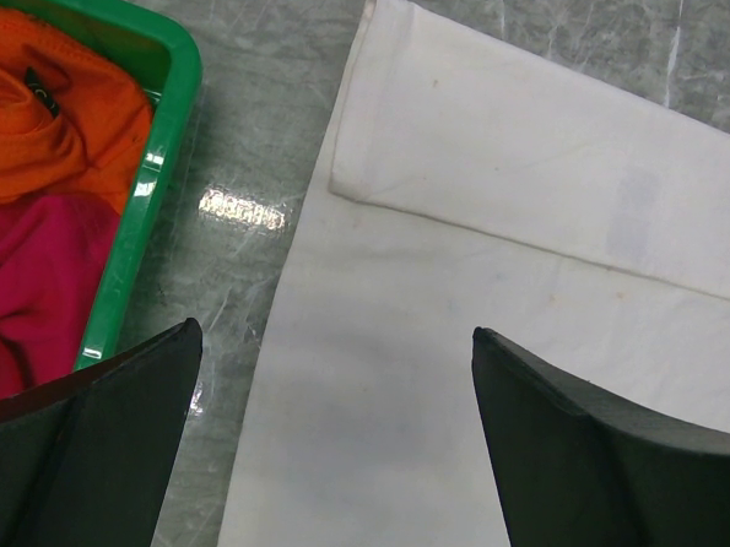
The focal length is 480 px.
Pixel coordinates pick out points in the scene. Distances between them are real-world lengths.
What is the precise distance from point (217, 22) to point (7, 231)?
0.15 m

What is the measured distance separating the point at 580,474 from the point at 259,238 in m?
0.22

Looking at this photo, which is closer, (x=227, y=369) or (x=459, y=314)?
(x=227, y=369)

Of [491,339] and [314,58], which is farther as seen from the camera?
[314,58]

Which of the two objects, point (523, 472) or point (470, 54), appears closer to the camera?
point (523, 472)

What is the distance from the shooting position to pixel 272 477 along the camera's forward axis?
272 millimetres

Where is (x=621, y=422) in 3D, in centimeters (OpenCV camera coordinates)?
(4.1, 2.4, 7.7)

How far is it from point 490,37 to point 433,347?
7.52 inches

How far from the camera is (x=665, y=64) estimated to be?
0.33m

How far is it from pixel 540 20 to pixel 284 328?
0.25m

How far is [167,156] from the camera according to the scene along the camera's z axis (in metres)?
0.20

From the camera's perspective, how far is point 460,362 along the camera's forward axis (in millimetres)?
295

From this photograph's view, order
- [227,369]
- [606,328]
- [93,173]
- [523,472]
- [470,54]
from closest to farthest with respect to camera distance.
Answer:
[523,472]
[93,173]
[227,369]
[470,54]
[606,328]

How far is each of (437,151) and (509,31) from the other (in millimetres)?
93

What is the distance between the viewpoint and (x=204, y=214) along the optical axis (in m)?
0.26

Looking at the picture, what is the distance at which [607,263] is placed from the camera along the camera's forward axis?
311mm

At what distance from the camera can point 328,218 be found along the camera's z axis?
274 mm

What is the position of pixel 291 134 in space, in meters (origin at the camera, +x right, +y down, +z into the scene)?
(-0.042, -0.079, 0.271)

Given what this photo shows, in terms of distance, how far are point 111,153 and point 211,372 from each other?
0.12 meters

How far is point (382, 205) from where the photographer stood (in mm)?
279

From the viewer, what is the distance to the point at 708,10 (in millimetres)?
332

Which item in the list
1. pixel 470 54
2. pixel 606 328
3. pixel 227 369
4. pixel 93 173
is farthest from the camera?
pixel 606 328

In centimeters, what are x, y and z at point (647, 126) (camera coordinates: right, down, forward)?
(18.4, -9.6, 31.6)
